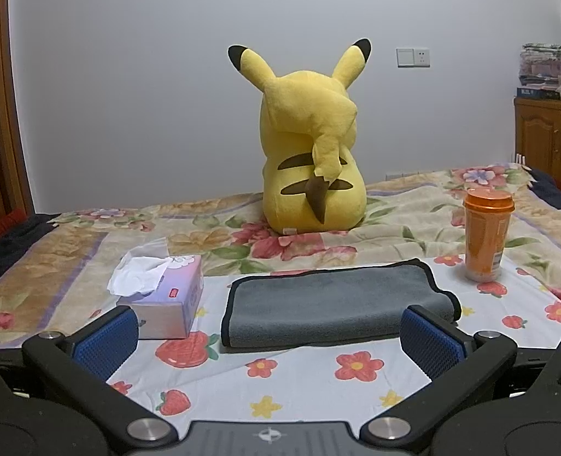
* **the spot at pixel x=118, y=424 depth value (meters):** 0.06
* **measured depth of the spot at pixel x=68, y=74 (meters):** 1.65
* **d(the spot at pixel x=331, y=145, the spot at pixel x=223, y=333) (meters):** 0.48
* **depth at the spot at pixel x=275, y=31 (meters):** 1.67
* **the spot at pixel x=331, y=145 depth estimate (meters):** 0.81
* **lens-to-spot at pixel x=220, y=185 distance (meters):** 1.88
* **closer to viewer the spot at pixel x=21, y=107 vs the spot at pixel x=223, y=333:** spot at pixel x=223, y=333
* **measured distance the spot at pixel x=118, y=424 to the spot at pixel x=21, y=107 (meters):** 2.15
